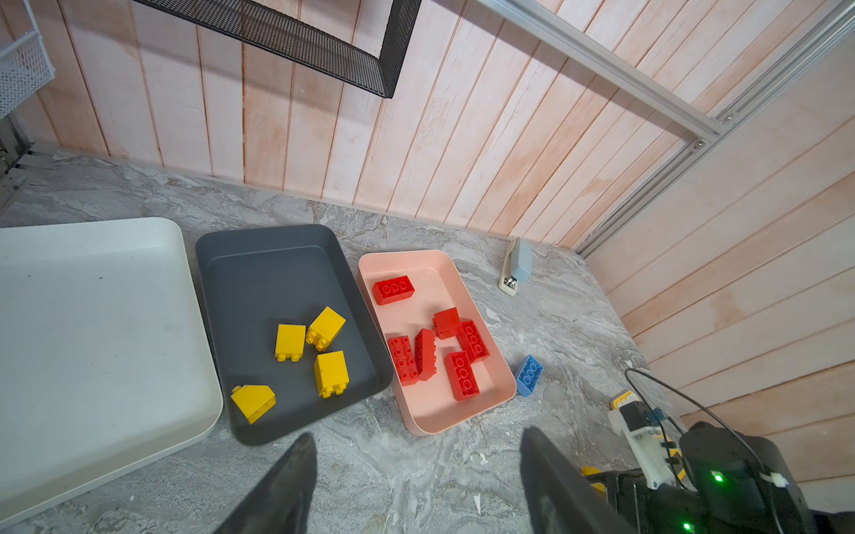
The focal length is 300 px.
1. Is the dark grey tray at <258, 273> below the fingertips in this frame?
No.
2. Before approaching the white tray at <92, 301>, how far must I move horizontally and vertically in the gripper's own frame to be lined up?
0.364 meters to the left; 0.086 meters down.
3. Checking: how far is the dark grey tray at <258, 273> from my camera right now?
0.439 meters.
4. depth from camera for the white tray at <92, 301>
0.336 meters.
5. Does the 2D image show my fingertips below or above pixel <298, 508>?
Above.
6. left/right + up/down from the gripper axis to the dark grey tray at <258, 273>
0.229 meters to the left; 0.105 meters down.
